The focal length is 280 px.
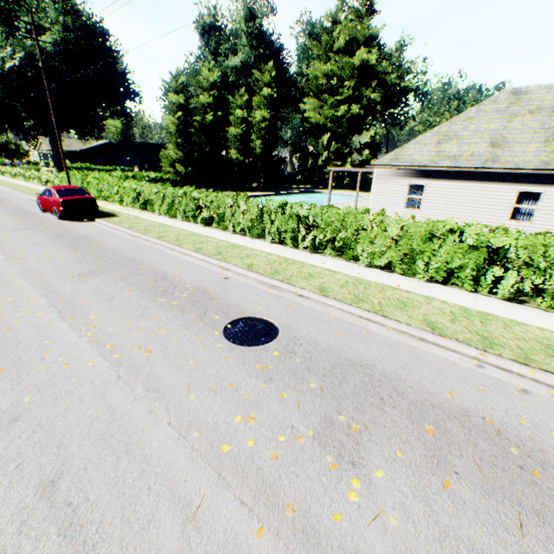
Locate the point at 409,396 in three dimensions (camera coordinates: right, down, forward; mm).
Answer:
(1982, 1789, 4133)

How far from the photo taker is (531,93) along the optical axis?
15.3 meters

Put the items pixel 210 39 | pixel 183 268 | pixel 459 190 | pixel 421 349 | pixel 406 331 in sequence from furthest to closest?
pixel 210 39
pixel 459 190
pixel 183 268
pixel 406 331
pixel 421 349

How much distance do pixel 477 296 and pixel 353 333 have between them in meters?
4.20

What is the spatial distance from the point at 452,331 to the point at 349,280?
3.00 metres

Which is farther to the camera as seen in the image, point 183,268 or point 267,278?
point 183,268

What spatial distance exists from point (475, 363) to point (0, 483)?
265 inches

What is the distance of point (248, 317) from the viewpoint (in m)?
6.13

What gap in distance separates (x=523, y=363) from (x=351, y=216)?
5.94 metres

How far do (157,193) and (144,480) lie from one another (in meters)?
18.0

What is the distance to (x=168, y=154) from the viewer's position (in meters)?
32.5

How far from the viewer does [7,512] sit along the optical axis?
2.60 m

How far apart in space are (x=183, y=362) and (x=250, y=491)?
7.71ft

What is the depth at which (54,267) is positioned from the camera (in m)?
8.42

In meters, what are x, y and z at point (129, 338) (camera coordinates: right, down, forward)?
(-2.77, 1.16, 5.21)

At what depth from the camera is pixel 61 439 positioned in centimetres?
329

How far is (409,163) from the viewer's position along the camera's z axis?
1580 centimetres

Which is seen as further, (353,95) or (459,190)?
(353,95)

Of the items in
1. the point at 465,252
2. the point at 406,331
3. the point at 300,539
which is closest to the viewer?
the point at 300,539

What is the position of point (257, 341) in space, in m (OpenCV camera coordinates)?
(-0.37, 1.23, 5.29)

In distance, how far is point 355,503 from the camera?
9.12 feet

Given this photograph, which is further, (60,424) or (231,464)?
(60,424)

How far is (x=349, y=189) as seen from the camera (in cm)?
4784
